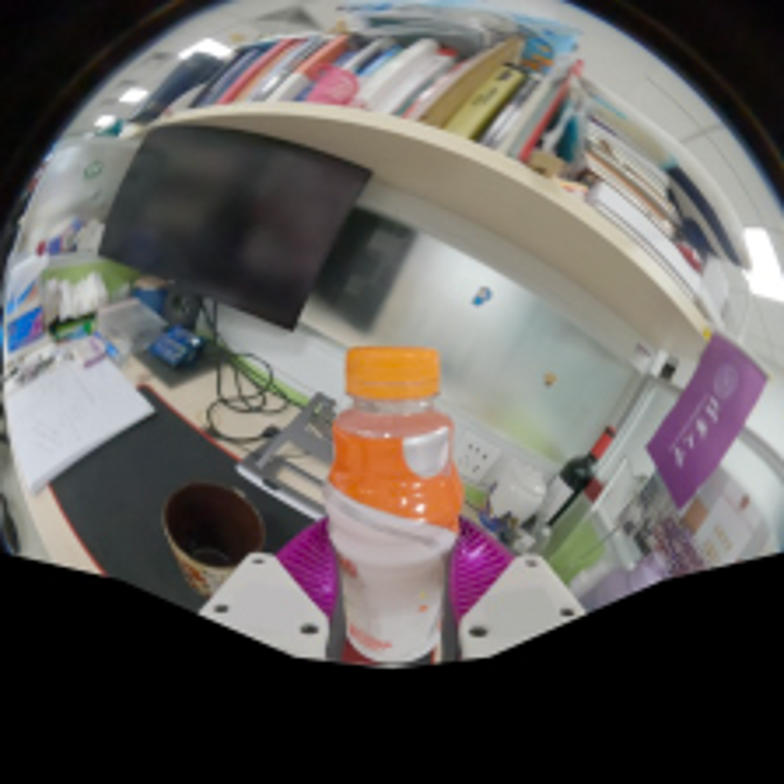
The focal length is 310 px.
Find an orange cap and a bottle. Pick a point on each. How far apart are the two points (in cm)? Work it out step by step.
Orange cap: at (379, 372), depth: about 9.5 cm
Bottle: at (393, 491), depth: about 9.4 cm
Gap across the image: about 3.8 cm
Depth gap = 9.5 - 9.4 = 0.1 cm
Straight-line distance = sqrt(gap across the image^2 + depth gap^2) = sqrt(3.8^2 + 0.1^2) = 3.8 cm
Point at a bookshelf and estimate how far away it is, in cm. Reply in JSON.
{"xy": [467, 180], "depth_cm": 30.7}
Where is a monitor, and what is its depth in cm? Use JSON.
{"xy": [246, 222], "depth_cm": 42.3}
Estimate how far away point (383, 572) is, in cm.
9.7
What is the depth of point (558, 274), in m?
0.46
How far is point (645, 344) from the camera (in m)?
0.45
